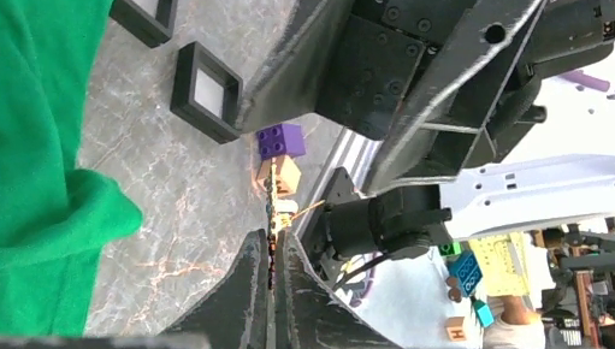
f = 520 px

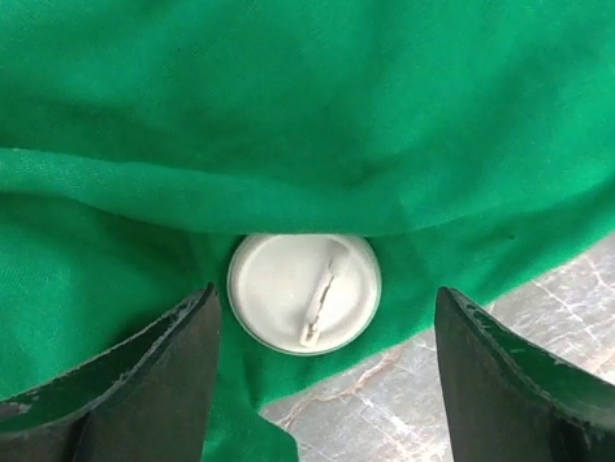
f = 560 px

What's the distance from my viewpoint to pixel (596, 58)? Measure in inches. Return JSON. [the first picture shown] {"result_in": 12}
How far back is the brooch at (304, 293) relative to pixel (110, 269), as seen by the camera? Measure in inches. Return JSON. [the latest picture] {"result_in": 1}
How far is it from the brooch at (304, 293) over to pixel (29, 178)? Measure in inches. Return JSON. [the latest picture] {"result_in": 3}
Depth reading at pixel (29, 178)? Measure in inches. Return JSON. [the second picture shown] {"result_in": 5}
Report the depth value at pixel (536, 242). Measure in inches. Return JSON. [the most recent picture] {"result_in": 6}
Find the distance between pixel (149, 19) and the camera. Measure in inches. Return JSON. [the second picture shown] {"result_in": 5}
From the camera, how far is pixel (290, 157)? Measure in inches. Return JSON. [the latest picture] {"result_in": 6}
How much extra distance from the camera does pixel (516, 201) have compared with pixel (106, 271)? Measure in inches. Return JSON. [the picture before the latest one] {"result_in": 6}
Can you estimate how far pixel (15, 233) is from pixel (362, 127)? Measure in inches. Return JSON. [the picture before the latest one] {"result_in": 7}
